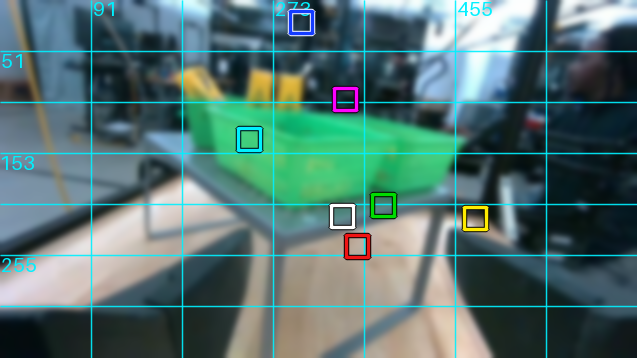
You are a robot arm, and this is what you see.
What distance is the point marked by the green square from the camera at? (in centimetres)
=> About 28.2 centimetres.
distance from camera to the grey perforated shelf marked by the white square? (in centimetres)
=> About 24.8 centimetres.
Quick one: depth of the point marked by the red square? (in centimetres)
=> About 53.0 centimetres.
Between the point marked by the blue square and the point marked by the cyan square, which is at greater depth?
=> The point marked by the blue square.
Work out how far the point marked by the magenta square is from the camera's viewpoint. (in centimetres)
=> About 68.0 centimetres.
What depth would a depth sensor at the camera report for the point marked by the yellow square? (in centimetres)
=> About 73.2 centimetres.
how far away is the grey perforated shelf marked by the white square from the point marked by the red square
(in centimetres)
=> About 29.6 centimetres.
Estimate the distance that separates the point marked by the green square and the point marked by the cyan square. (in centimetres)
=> About 12.7 centimetres.
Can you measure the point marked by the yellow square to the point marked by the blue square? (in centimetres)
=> About 89.6 centimetres.
